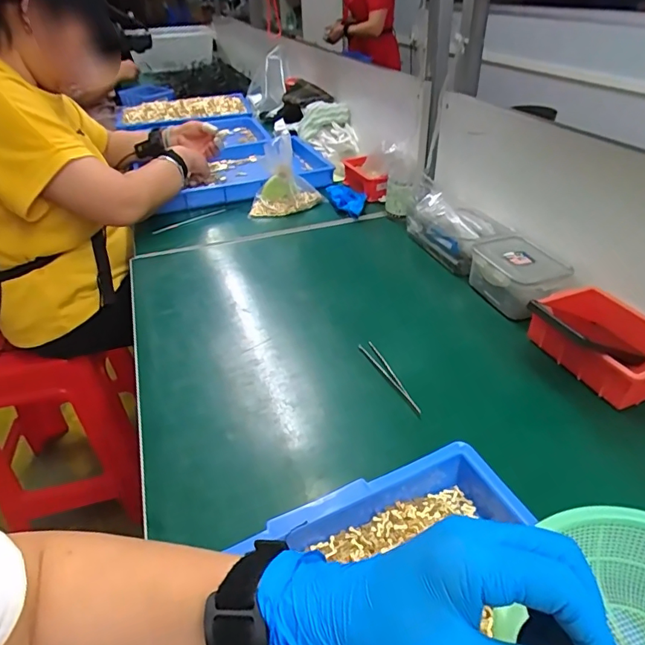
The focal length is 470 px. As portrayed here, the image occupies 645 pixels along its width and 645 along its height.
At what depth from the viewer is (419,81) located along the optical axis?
83.4 cm

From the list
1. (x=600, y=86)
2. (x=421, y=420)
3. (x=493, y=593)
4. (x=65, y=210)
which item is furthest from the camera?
(x=600, y=86)

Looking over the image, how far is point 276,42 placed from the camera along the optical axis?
4.702 feet

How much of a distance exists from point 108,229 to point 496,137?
771 mm

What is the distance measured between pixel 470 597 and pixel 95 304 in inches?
36.42

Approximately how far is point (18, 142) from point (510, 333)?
83.8cm

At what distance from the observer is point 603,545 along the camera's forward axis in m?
0.317

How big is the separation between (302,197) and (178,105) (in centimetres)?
86.0

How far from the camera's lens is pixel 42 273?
901 mm

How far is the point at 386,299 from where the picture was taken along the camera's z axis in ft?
2.299

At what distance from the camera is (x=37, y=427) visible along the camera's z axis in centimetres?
146.0

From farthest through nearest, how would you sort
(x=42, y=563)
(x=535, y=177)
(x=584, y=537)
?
(x=535, y=177)
(x=584, y=537)
(x=42, y=563)

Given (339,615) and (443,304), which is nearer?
(339,615)

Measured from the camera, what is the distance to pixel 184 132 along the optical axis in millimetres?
1073

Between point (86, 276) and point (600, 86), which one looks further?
point (600, 86)

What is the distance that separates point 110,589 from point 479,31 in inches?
33.12

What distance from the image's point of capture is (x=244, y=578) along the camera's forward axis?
0.811 ft

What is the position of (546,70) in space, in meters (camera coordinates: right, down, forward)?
(0.705, -0.793, 1.461)

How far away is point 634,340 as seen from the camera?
1.768ft

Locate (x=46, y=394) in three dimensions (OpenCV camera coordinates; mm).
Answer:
(-617, 160, 1036)

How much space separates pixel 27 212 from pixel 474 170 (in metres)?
0.764

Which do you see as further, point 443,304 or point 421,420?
point 443,304

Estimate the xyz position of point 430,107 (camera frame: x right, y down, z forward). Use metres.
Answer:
(0.198, -0.393, 0.843)
